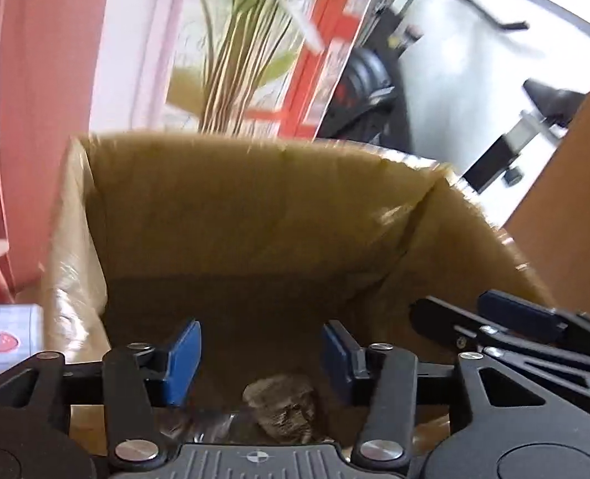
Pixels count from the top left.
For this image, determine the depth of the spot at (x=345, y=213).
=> 32.0 cm
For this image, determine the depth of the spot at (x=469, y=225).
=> 31.2 cm
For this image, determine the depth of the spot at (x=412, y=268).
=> 35.7 cm
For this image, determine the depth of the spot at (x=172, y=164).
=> 24.1 cm
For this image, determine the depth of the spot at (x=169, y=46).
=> 40.2 cm
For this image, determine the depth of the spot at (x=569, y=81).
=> 91.0 cm
